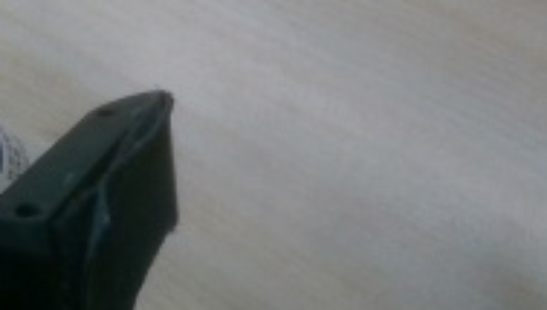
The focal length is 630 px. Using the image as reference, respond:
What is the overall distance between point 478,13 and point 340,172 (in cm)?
5.2

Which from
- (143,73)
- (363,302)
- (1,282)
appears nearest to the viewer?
(1,282)

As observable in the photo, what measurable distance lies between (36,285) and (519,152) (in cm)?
10.3

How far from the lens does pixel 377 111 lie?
0.464ft

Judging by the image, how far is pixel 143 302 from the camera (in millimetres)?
137

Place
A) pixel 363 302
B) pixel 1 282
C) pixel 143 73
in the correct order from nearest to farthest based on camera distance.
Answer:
pixel 1 282, pixel 363 302, pixel 143 73

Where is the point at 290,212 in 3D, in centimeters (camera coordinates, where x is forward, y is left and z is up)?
(13.8, -0.4, -1.2)

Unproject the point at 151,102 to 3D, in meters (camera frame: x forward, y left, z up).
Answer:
(0.093, 0.017, 0.008)

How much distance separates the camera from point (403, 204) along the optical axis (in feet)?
0.442

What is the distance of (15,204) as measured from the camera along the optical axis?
68 mm

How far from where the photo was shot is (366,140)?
140 millimetres

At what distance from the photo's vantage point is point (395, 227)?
0.438 feet

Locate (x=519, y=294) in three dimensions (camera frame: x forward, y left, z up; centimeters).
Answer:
(12.6, -5.0, -2.8)

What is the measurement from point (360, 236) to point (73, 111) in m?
0.072

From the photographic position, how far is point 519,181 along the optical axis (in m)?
0.132

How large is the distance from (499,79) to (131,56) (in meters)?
0.087

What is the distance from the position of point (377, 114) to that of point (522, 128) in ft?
0.106

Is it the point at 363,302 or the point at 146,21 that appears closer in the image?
the point at 363,302

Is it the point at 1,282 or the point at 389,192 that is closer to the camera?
the point at 1,282

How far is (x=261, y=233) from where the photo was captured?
13.7cm

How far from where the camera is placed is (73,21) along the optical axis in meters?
0.159

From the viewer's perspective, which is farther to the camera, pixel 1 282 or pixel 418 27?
pixel 418 27

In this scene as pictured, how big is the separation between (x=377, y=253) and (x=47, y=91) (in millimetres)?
86
